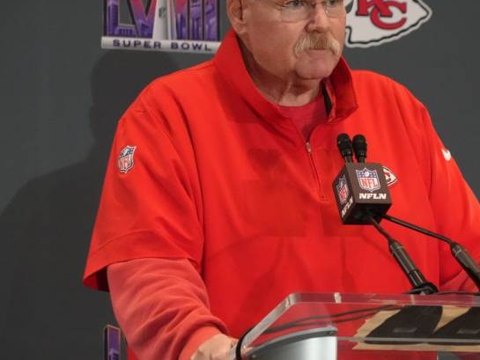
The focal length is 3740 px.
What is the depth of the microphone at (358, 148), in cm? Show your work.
Opposite edges: (357, 134), (362, 163)
Actual size parallel to the image plane ≈ 5.0 cm
Size in pixels = √((362 - 357)² + (163 - 134)²) = 29 px
Depth = focal length · actual size / size in pixels = 3740 · 5.0 / 29 = 644.8 cm
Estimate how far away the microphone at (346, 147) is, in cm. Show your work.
Opposite edges: (342, 133), (348, 162)
Actual size parallel to the image plane ≈ 5.1 cm
Size in pixels = √((348 - 342)² + (162 - 133)²) = 30 px
Depth = focal length · actual size / size in pixels = 3740 · 5.1 / 30 = 635.8 cm
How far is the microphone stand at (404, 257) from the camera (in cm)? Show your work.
Opposite edges: (372, 218), (434, 293)
Actual size parallel to the image plane ≈ 16.1 cm
Size in pixels = √((434 - 372)² + (293 - 218)²) = 97 px
Depth = focal length · actual size / size in pixels = 3740 · 16.1 / 97 = 620.8 cm
